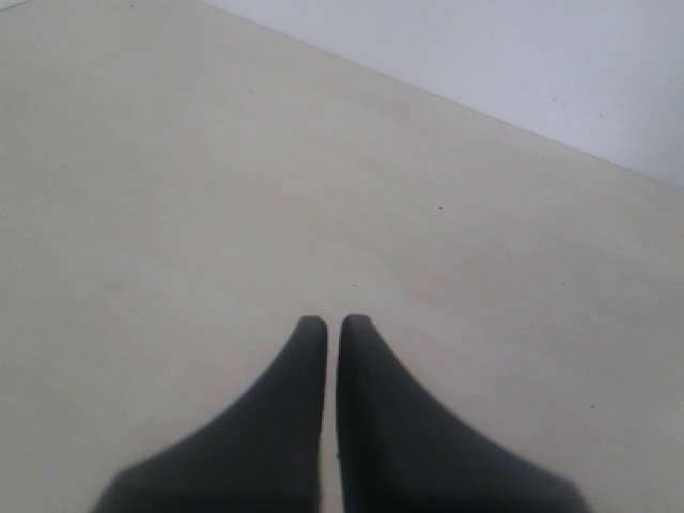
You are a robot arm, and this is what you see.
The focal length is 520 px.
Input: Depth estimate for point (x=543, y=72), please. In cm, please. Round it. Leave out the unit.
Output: 58
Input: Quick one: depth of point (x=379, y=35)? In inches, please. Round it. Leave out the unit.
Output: 24
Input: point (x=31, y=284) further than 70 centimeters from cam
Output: No.
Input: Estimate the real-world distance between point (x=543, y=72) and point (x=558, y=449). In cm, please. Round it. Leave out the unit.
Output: 41
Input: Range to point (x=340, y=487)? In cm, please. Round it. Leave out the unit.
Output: 27
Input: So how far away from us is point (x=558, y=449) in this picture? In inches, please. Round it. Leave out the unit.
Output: 12
